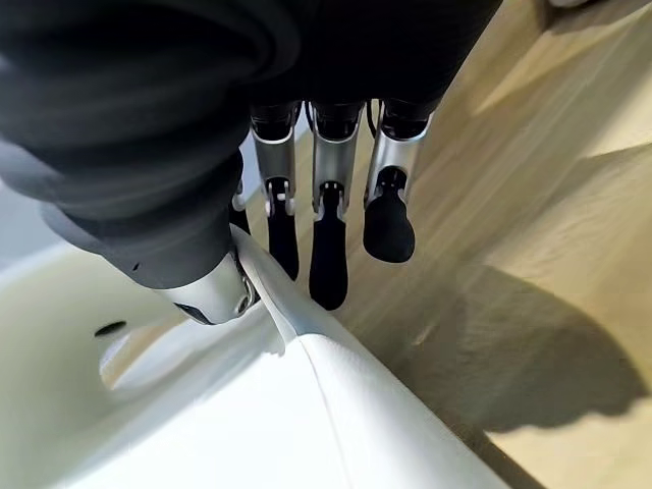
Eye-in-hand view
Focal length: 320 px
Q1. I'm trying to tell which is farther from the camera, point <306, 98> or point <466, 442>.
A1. Point <466, 442> is more distant.

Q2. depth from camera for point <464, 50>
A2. 7.0cm.

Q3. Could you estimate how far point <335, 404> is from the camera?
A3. That's 8.4cm.

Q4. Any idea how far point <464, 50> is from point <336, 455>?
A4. Somewhere around 10.3cm.

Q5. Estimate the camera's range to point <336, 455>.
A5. Point <336, 455> sits about 8.7cm away.

